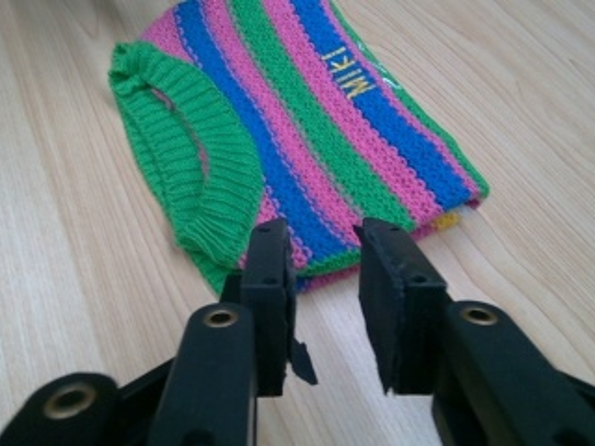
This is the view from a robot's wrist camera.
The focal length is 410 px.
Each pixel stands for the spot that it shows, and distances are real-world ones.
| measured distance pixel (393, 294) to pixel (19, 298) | 5.3 in |
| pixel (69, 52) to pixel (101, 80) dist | 1.1 in |
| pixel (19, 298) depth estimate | 5.5 in |
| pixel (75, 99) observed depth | 7.5 in |
